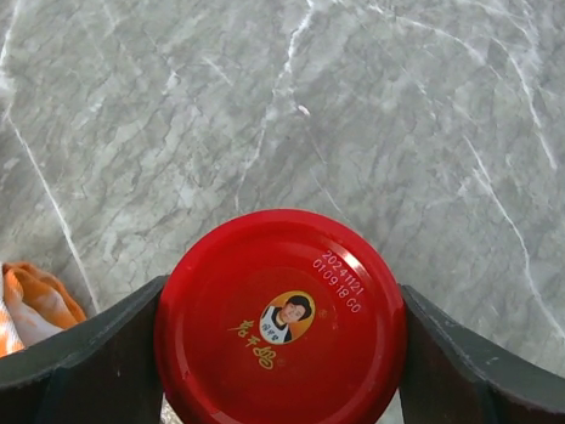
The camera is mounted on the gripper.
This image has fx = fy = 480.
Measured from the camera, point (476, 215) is 27.1 cm away.
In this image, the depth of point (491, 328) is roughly 24.9 cm.
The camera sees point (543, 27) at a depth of 31.3 cm.
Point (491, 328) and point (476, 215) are 6.5 cm apart.
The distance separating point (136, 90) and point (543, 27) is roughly 26.9 cm.
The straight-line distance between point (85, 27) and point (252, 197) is 16.1 cm.
